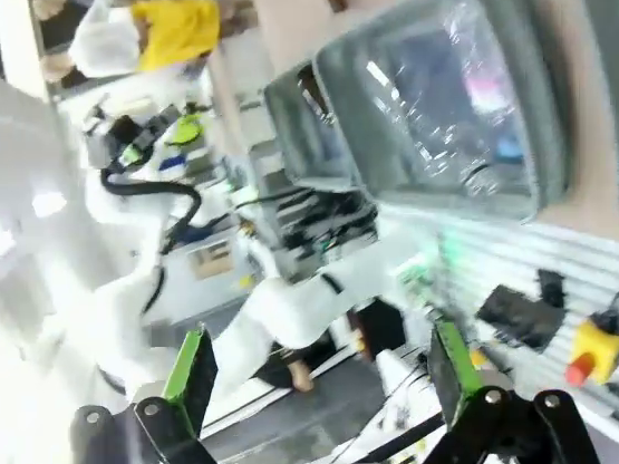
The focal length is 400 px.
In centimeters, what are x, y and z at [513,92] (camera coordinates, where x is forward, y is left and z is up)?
(26.5, -15.4, 10.6)

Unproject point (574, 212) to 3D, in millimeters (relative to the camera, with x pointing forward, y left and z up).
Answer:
(340, -263, 19)

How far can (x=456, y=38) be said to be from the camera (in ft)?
1.027

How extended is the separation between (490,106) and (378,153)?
24.3cm

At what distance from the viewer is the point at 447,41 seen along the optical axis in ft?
1.308

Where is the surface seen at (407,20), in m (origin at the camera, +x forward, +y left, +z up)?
(0.403, -0.110, 0.238)

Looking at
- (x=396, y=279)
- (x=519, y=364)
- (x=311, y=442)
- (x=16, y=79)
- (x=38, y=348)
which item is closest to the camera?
(x=519, y=364)

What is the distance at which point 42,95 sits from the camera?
434.8 centimetres

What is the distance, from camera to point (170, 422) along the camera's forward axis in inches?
3.64

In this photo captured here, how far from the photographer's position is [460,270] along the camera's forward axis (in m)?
0.795

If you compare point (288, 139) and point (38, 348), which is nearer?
point (288, 139)

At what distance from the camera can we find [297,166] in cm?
83.8

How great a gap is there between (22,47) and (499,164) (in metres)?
5.981

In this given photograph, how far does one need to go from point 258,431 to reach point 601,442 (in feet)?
12.191

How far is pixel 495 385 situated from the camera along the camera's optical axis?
0.097m

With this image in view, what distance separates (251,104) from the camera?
219.0 centimetres

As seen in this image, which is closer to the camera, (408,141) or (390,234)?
(408,141)

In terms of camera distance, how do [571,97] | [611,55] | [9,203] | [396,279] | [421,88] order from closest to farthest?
1. [611,55]
2. [571,97]
3. [421,88]
4. [396,279]
5. [9,203]

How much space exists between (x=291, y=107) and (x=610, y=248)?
653 mm

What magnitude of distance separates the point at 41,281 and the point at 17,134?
61.90 inches

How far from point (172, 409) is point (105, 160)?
0.624 m

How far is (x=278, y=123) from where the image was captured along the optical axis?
83.2 centimetres
